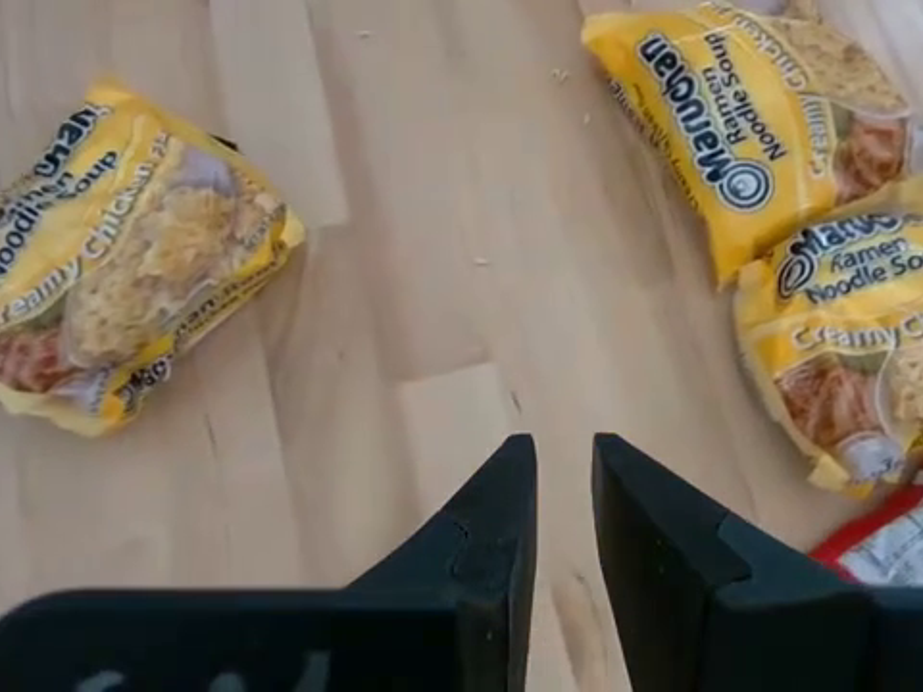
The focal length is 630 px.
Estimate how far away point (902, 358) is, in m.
0.240
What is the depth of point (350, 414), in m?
0.258
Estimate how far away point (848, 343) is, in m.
0.245
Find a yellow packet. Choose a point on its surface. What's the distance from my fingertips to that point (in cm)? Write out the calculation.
Where the fingertips would meet: at (571, 458), depth ~ 10.9 cm
Yellow packet: at (97, 250), depth ~ 22.9 cm
Ahead = object depth - fingertip depth = 22.9 - 10.9 = 12.0 cm
Right of the fingertips ~ -16.3 cm
Down from the fingertips ~ -5.6 cm
Straight-line distance = sqrt(ahead**2 + right**2 + down**2) = sqrt(12.0**2 + (-16.3)**2 + (-5.6)**2) = 21.0 cm
